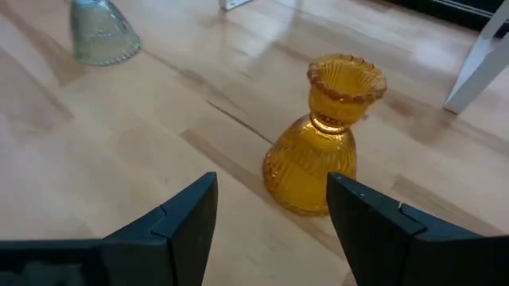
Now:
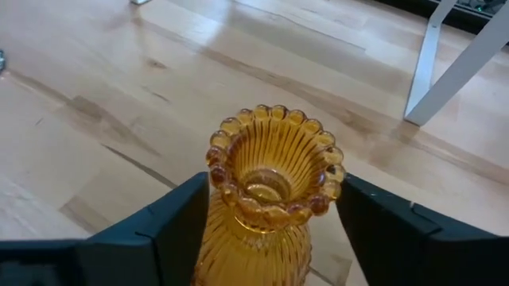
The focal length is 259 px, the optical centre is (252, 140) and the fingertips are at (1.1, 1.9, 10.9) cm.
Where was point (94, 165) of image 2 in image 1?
[199, 112]
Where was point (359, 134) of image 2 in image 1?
[401, 114]
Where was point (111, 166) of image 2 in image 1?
[211, 114]
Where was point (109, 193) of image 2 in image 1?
[210, 129]
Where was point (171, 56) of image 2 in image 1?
[250, 46]
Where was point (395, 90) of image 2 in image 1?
[437, 86]
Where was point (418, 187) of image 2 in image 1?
[449, 157]
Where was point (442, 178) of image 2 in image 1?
[473, 153]
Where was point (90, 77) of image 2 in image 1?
[194, 57]
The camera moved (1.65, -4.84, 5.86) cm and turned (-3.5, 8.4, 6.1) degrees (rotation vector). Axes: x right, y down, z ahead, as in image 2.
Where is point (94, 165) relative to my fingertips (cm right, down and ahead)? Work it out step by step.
In image 1: (199, 112)
Lens distortion: small
Corrected for the turn = (199, 112) rotated by (3.5, -8.4, -6.1) degrees = (154, 103)
Disparity in y = 103 - 165 = -62 px
Pixels from centre = 103 - 140 = -37 px
Depth = (focal length * move down - pixels from centre * move ahead) / disparity = (259 * (-4.84) - (-37) * 5.86) / (-62) = (-1253.56 - (-216.82)) / (-62) = -1036.74 / (-62) = 16.7 cm
Right of the camera: about -10.4 cm
Down from the camera: about 1.7 cm
From the fingertips = (right, down, depth) - fingertips = (-10.4, 1.7, 16.7) - (1.1, 1.9, 10.9) = (-11.5, -0.2, 5.8) cm
Is that point where the fingertips would close? no
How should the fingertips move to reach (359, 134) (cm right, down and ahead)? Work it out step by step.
In image 1: (401, 114)
Lens distortion: small
Corrected for the turn = (401, 114) rotated by (3.5, -8.4, -6.1) degrees = (351, 87)
Disparity in y = 87 - 134 = -47 px
Pixels from centre = 87 - 140 = -53 px
Depth = (focal length * move down - pixels from centre * move ahead) / disparity = (259 * (-4.84) - (-53) * 5.86) / (-47) = (-1253.56 - (-310.58)) / (-47) = -942.98 / (-47) = 20.1 cm
Right of the camera = (x - centre x) * depth / focal length = (359 - 252) * 20.1 / 259 = 8.3 cm
Down from the camera = (y - centre y) * depth / focal length = (134 - 140) * 20.1 / 259 = -0.5 cm
From the fingertips = (right, down, depth) - fingertips = (8.3, -0.5, 20.1) - (1.1, 1.9, 10.9) = (7.2, -2.4, 9.2) cm
Is that point where the fingertips would close? no
